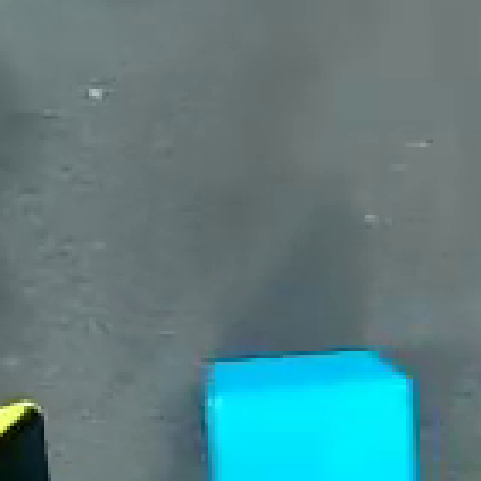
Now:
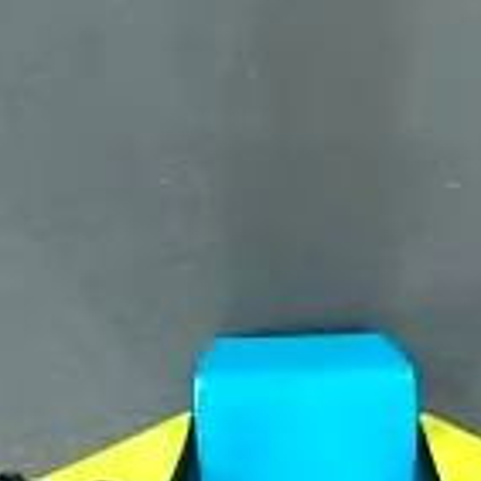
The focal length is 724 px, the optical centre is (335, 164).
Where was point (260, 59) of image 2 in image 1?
[468, 129]
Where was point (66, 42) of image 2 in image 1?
[296, 69]
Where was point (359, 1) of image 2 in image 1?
out of view
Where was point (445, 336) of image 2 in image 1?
out of view
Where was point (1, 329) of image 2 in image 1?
[175, 324]
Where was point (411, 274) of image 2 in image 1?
out of view
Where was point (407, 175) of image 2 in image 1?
out of view
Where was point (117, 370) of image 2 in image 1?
hidden
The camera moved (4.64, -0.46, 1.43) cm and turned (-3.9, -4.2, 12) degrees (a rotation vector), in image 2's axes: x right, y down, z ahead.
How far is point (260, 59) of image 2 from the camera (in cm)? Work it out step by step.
In image 1: (468, 129)
Lens distortion: small
Without the rotation = (468, 129) rotated by (3.9, 4.2, -12) degrees = (509, 46)
Shift in x = 509 - 260 = 249 px
Pixels from centre = 509 - 335 = 174 px
Depth = (focal length * move right - pixels from centre * move ahead) / shift = (724 * 4.64 - 174 * 1.43) / 249 = (3359.36 - 248.82) / 249 = 3110.54 / 249 = 12.5 cm
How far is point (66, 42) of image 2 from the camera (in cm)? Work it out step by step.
In image 1: (296, 69)
Lens distortion: too large to triangulate
Depth by eye: about 12.3 cm
